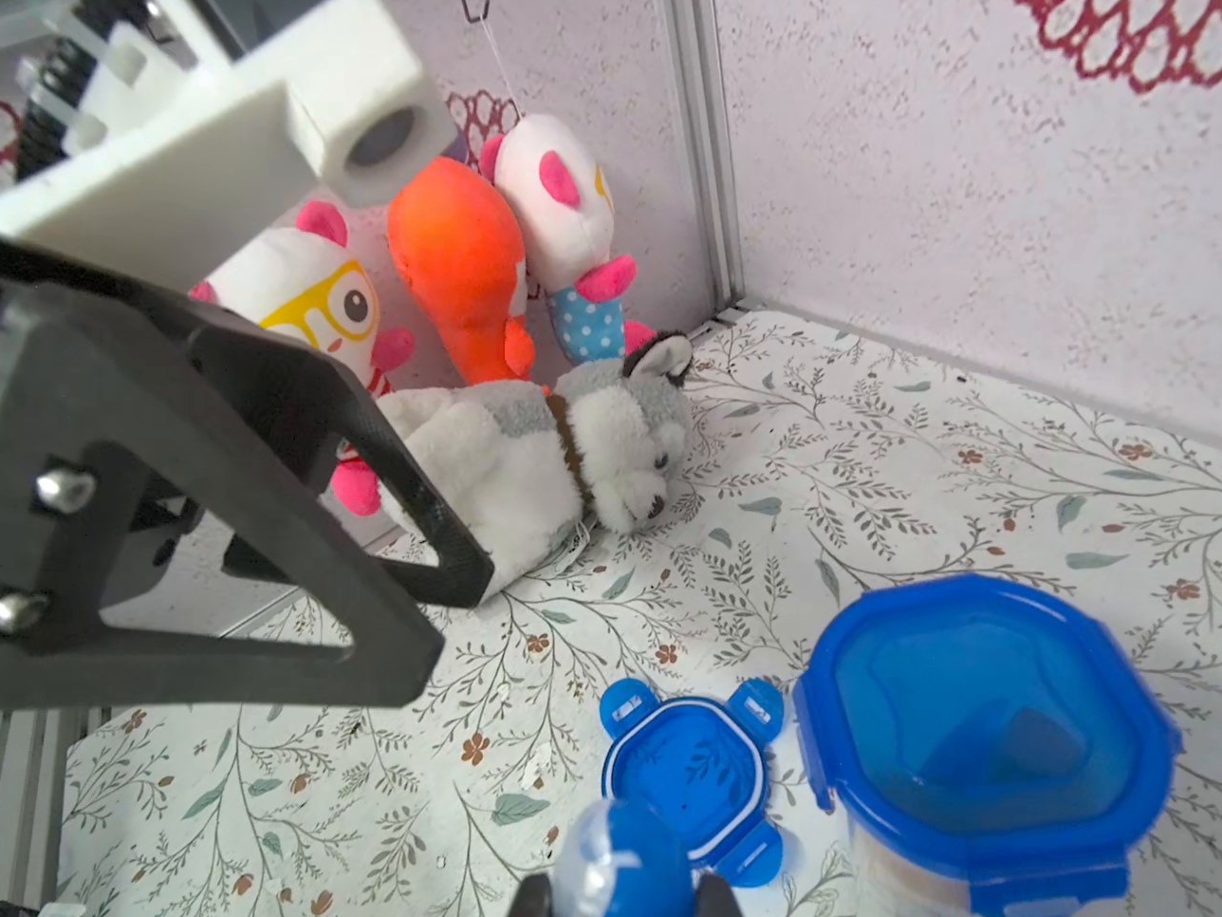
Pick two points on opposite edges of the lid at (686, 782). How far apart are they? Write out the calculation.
True span ≈ 8.6 cm
Edge pixels: (603, 782), (768, 783)
Apparent span = √((768 − 603)² + (783 − 782)²) = 165 px
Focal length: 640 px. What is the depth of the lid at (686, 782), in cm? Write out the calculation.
Distance = focal length × true span / apparent span = 640 × 8.6 / 165 = 33.4 cm
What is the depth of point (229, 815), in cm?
39.6
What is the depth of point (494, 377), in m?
0.551
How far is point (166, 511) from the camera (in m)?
0.128
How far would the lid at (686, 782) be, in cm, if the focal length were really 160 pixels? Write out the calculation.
Distance = focal length × true span / apparent span = 160 × 8.6 / 165 = 8.3 cm
